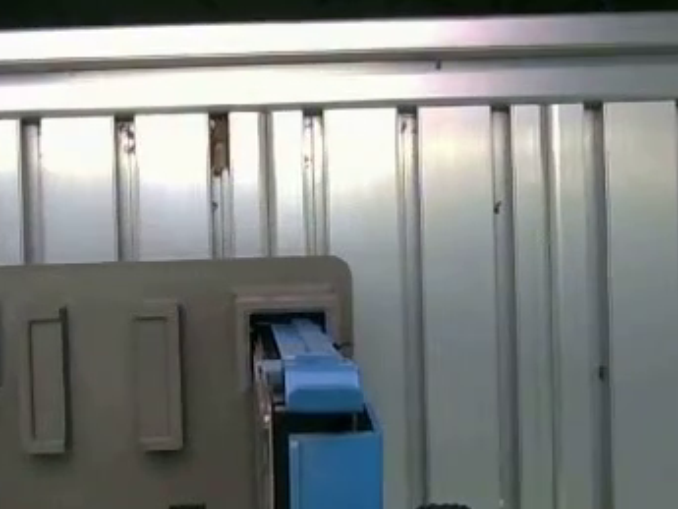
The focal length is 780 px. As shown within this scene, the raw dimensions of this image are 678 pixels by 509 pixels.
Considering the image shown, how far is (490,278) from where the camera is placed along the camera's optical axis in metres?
0.338

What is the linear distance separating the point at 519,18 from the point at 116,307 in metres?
0.208

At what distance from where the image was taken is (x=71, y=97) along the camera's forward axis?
1.047 feet

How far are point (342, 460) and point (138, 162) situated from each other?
191 millimetres

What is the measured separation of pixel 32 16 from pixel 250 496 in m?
1.002

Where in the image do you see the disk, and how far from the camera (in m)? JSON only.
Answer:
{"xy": [319, 464], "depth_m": 0.172}

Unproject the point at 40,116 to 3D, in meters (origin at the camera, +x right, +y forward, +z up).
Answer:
(-0.126, 0.318, 0.058)

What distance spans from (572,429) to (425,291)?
0.283 ft

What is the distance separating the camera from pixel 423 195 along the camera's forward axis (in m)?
0.335

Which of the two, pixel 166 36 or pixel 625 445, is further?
pixel 625 445

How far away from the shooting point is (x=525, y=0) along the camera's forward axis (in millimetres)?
1181

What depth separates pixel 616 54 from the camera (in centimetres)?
34.0

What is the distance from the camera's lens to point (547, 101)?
0.338 m

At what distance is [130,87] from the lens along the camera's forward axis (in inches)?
12.68

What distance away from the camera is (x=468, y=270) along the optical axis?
33.8cm

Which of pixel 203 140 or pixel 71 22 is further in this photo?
pixel 71 22

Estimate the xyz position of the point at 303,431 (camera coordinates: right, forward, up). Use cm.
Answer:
(-0.8, 17.4, -3.9)

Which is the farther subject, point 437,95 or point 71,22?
point 71,22
